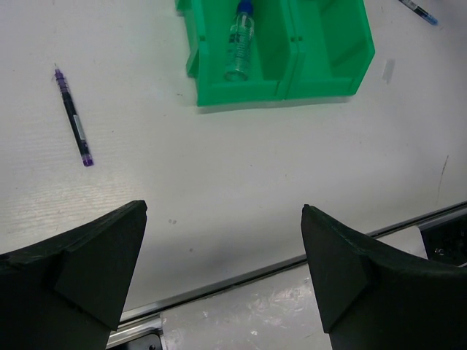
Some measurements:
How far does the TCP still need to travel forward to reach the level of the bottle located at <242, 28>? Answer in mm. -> roughly 314 mm
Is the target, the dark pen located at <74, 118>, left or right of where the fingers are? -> left
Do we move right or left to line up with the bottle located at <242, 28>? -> right
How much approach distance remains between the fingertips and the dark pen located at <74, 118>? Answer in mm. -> roughly 168 mm
